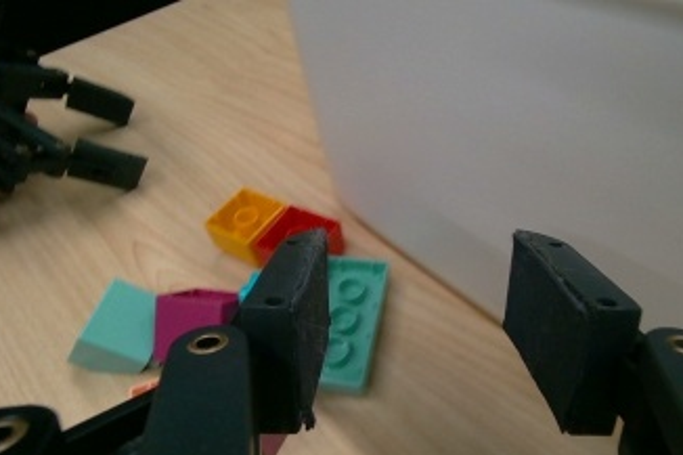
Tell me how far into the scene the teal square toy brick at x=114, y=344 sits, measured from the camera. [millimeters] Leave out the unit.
191
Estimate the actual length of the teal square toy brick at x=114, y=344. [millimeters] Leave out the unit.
38
